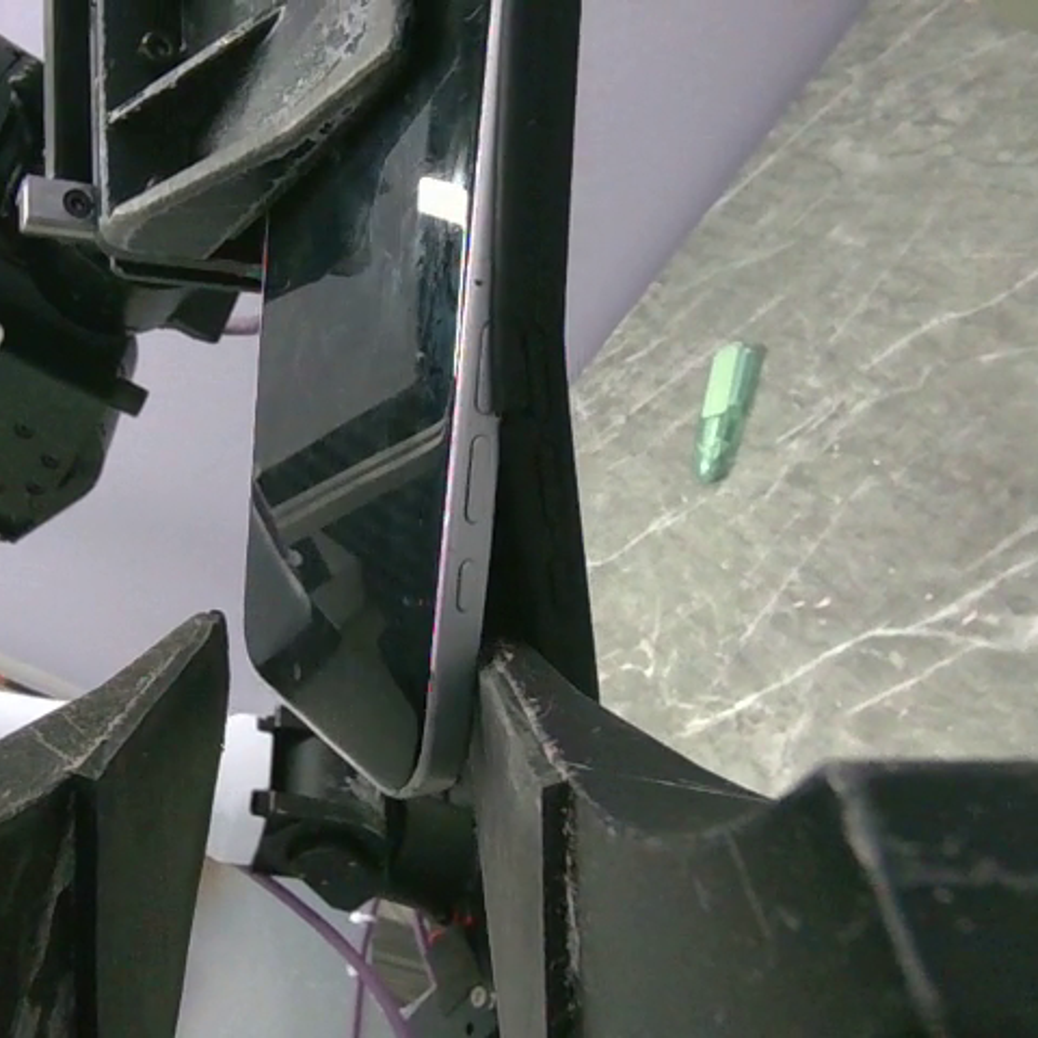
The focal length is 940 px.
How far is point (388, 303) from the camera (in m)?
0.13
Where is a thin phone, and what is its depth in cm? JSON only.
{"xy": [377, 422], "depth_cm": 13.7}
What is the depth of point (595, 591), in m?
0.58
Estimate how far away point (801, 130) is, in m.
0.60
